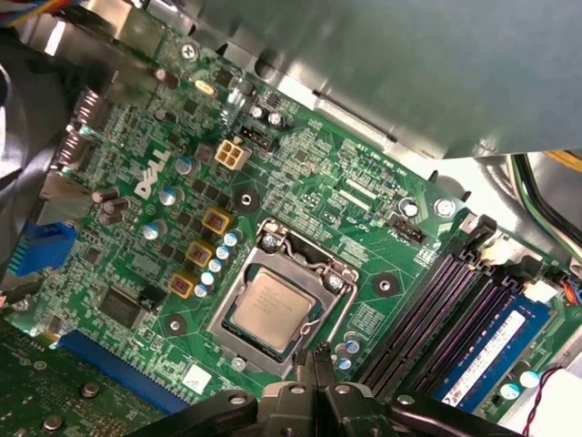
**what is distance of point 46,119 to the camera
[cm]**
11.5

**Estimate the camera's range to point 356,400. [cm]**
10.2

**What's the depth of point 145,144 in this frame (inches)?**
6.8

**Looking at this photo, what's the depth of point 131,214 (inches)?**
7.0

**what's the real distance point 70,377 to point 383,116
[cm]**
18.1

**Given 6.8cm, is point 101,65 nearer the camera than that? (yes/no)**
No

